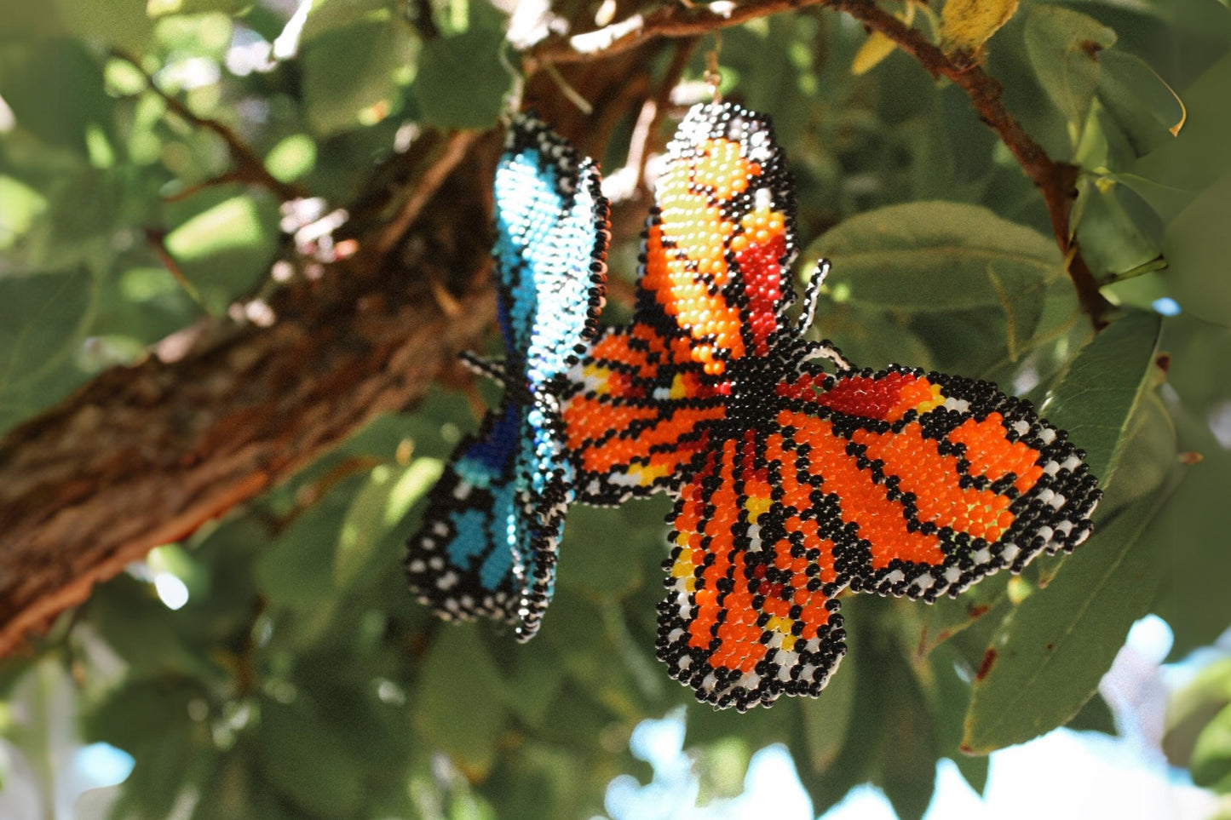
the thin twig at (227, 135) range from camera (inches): 11.8
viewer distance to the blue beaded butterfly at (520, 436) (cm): 22.4
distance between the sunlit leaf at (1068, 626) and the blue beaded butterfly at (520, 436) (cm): 8.3
